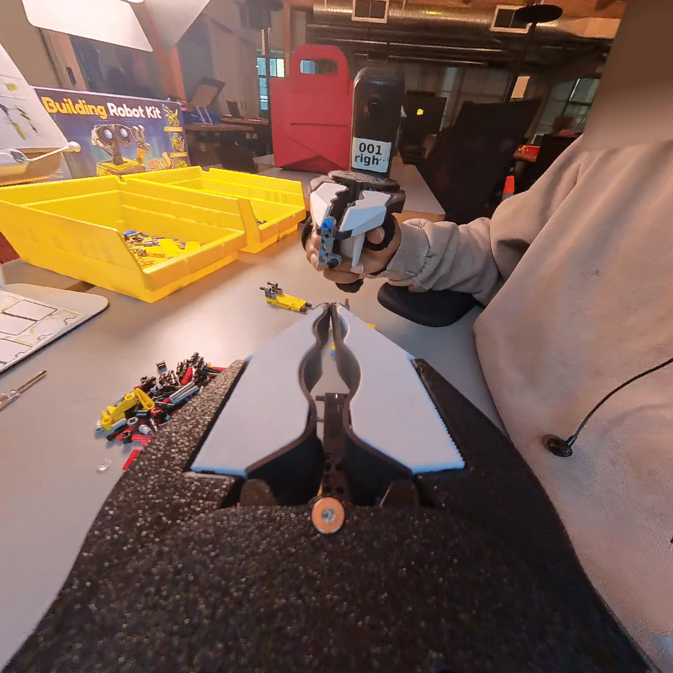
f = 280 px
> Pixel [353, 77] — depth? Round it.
4.65 m from the camera.
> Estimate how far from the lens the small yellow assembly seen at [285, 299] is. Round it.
It's 0.41 m away.
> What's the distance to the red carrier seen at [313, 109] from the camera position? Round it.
It's 0.90 m away.
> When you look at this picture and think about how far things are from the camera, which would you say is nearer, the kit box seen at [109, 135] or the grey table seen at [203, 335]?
The grey table, it seems.
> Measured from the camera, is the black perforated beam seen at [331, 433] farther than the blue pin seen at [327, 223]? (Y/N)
Y
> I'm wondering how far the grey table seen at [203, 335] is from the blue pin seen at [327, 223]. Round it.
Best guess: 0.23 m.
